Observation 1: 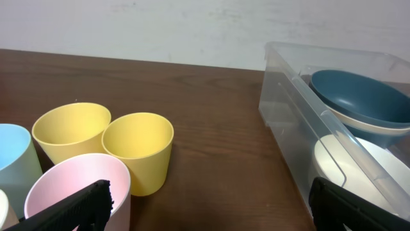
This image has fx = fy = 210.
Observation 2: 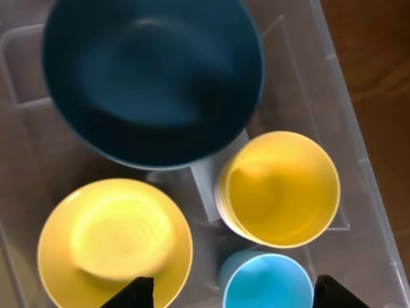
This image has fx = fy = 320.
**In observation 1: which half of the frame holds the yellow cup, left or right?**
left

